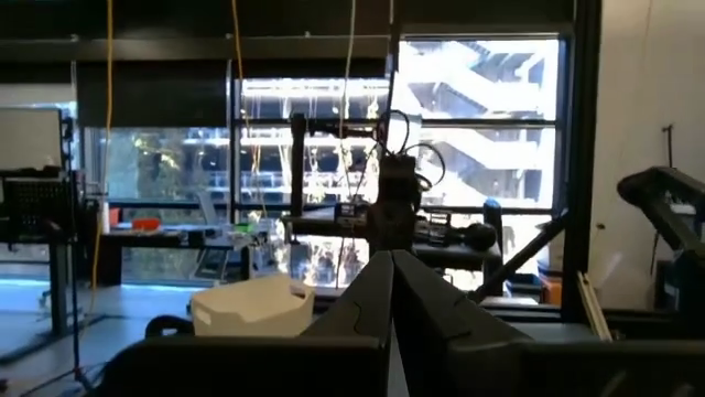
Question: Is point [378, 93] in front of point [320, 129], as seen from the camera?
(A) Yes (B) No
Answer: B

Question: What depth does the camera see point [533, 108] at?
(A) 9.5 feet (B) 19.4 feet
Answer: A

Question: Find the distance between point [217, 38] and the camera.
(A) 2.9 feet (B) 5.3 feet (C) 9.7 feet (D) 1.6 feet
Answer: C

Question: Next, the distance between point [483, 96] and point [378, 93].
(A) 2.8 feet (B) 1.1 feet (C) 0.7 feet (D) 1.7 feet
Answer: A

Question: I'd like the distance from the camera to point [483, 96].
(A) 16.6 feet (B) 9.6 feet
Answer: B

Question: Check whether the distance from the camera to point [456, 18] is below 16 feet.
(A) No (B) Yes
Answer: B

